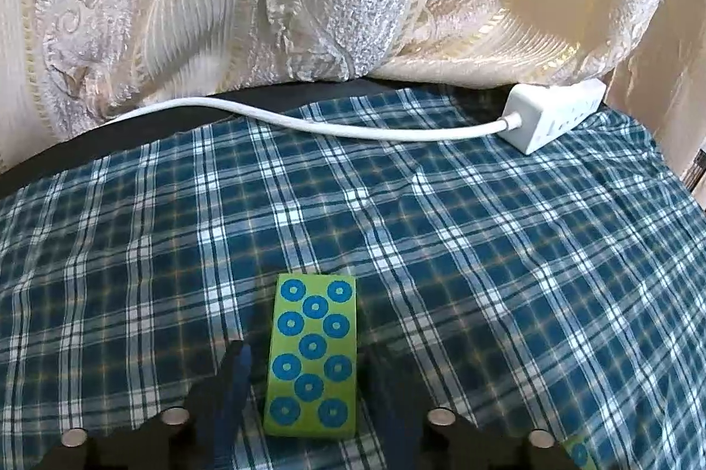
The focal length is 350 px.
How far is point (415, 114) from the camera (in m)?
0.230
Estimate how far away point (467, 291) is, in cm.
14.4
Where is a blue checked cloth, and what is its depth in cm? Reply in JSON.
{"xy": [563, 290], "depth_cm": 14.1}
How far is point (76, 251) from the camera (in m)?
0.163
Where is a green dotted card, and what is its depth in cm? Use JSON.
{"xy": [312, 336], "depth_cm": 11.9}
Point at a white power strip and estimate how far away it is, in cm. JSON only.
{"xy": [548, 110], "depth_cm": 17.6}
